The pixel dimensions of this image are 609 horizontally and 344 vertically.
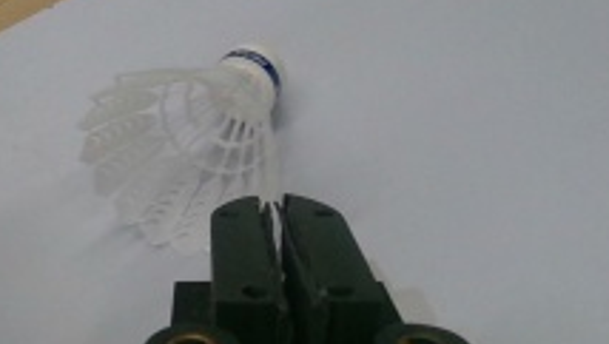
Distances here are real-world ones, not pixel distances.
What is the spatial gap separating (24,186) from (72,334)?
7.5cm

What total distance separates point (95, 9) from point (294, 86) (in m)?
0.129

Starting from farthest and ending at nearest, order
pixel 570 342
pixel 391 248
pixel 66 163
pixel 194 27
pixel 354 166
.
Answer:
pixel 194 27, pixel 66 163, pixel 354 166, pixel 391 248, pixel 570 342

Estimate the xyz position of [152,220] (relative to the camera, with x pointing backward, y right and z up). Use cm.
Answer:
(-20.5, -5.2, -1.6)

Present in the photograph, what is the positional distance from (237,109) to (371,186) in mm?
52

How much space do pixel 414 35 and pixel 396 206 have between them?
8.5 centimetres

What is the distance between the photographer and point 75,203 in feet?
0.711

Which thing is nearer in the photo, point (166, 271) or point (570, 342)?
point (570, 342)

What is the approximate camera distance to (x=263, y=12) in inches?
10.99

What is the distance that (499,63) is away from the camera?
0.234 m

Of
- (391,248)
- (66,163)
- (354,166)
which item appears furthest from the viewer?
(66,163)

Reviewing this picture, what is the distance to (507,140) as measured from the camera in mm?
208

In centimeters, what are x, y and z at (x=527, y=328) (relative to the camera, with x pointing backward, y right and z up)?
(-16.4, 5.6, -4.0)

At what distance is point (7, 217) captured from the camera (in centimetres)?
21.7

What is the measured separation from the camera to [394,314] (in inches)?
3.24

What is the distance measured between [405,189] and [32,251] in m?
0.128

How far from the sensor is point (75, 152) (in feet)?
0.774

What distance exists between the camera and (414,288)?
17.6 centimetres

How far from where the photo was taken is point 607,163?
197 mm

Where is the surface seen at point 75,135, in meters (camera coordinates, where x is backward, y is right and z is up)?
(-0.243, -0.094, 0.015)

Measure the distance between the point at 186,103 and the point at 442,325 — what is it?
0.364 feet

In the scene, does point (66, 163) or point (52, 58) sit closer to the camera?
point (66, 163)

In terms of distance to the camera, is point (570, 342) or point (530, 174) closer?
point (570, 342)
